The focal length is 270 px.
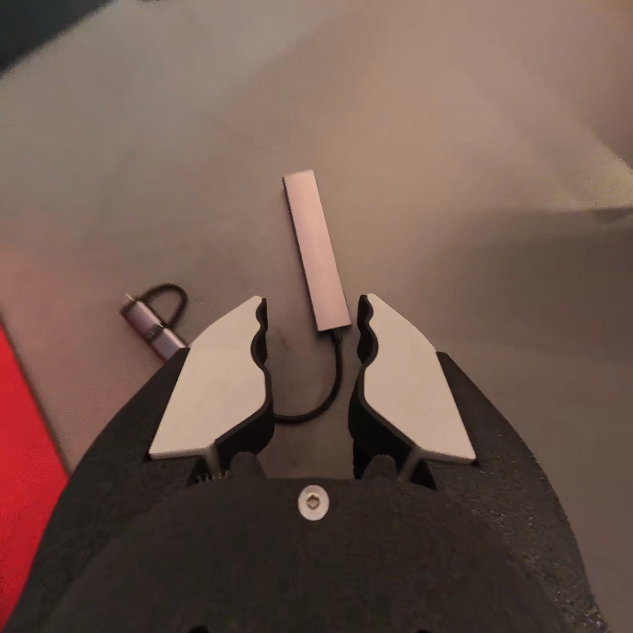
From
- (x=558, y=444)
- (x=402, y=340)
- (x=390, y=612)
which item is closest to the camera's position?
(x=390, y=612)

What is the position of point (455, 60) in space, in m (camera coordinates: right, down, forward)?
(0.095, -0.175, 0.182)

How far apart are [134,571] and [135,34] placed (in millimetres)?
339

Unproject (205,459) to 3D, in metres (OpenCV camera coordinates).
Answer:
(-0.026, 0.033, 0.061)

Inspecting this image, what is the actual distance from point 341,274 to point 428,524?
0.135 meters

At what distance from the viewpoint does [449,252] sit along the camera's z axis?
16.2 cm

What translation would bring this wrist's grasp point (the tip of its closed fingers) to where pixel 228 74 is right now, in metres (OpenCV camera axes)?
(-0.065, -0.173, 0.055)

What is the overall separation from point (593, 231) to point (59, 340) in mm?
341

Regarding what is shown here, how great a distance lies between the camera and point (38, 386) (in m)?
0.174

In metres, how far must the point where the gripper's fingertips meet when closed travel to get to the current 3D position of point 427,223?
0.089

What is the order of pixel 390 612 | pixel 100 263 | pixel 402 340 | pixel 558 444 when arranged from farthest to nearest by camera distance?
pixel 100 263 → pixel 558 444 → pixel 402 340 → pixel 390 612

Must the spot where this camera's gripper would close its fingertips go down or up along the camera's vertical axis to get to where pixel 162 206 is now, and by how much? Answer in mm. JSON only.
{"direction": "up", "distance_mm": 68}

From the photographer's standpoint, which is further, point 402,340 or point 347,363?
point 347,363

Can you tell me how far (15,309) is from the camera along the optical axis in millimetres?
184

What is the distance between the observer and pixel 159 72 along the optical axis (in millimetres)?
206

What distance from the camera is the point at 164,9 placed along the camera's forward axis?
21.5 cm

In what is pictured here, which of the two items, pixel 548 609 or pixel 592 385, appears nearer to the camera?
pixel 548 609

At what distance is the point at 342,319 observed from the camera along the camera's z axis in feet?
0.513

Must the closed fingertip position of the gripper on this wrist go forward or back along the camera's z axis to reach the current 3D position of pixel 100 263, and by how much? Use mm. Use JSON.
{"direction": "forward", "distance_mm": 40}

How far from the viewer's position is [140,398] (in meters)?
0.073

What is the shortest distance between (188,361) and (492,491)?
86 millimetres

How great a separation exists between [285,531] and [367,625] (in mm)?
16

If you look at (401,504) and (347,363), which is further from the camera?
(347,363)

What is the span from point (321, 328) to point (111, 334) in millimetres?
139

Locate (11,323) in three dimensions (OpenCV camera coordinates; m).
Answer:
(-0.210, 0.005, 0.183)

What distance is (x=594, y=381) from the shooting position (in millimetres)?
143

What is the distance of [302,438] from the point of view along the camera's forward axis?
0.153 metres
